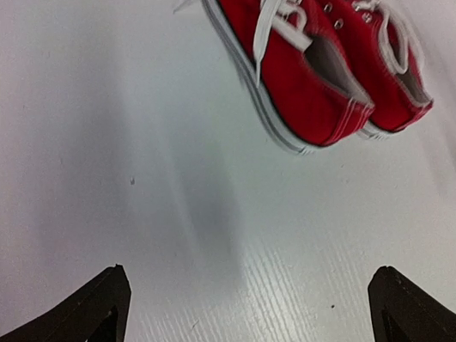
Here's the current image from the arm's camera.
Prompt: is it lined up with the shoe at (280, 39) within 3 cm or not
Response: No.

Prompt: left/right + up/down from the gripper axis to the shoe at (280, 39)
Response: Right 2.0 cm, up 6.3 cm.

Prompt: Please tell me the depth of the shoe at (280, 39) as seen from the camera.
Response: 20.9 cm.

